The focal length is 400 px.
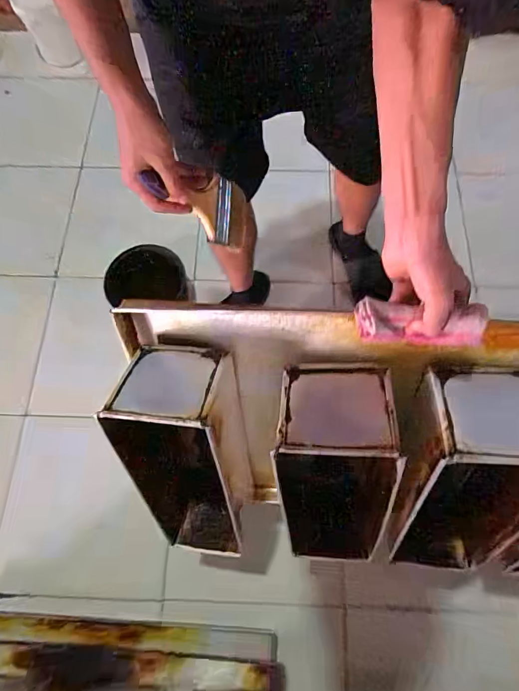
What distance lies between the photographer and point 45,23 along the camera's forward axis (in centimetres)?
133.6

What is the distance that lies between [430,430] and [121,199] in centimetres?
131.4

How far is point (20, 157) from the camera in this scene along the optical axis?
1.55 meters

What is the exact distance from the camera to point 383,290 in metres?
1.04

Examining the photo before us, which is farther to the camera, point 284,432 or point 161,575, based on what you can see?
point 161,575

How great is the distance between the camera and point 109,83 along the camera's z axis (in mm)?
427

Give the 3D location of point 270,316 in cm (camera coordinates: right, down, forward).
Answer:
(1.4, -3.5, 48.6)

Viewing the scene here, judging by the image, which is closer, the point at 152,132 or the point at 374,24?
the point at 374,24

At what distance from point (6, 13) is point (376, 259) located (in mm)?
1600

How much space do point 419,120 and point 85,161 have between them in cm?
125.0

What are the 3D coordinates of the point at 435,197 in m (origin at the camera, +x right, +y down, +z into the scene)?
(0.167, -0.141, 0.376)

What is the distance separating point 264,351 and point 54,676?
29.16 inches

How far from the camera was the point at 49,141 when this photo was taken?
161.7 cm

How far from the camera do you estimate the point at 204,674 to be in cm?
71.8

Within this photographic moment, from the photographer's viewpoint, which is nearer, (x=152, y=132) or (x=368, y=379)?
(x=152, y=132)

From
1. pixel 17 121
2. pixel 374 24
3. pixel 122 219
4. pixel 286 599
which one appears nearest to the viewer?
pixel 374 24

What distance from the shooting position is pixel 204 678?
712 mm

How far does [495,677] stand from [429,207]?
1.19 metres

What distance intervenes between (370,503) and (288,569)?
1.279ft

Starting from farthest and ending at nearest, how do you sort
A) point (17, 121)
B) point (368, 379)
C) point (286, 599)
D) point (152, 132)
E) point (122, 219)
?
point (17, 121) > point (122, 219) > point (286, 599) > point (368, 379) > point (152, 132)

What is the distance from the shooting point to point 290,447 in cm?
41.6

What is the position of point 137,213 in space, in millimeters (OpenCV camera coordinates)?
(-440, -478, 1438)

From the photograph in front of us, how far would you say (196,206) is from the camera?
53.1cm
